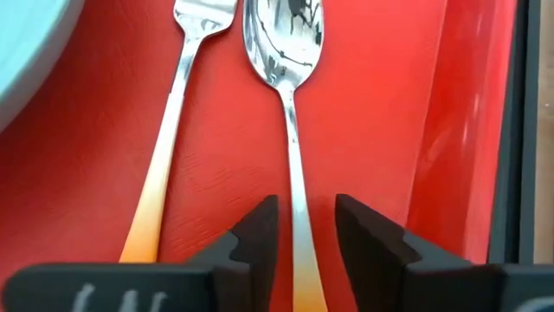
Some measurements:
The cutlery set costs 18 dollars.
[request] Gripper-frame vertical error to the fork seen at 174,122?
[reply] Up by 1.2 in
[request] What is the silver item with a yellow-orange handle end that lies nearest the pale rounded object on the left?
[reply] A fork
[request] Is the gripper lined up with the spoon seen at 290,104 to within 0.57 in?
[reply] No
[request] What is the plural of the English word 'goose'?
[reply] Geese
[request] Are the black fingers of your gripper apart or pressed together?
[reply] Apart
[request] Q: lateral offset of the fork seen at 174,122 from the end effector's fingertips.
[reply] Left by 2.0 in
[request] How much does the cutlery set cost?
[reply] 18 dollars
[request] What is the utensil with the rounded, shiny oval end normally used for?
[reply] It is used for scooping, stirring or eating food.
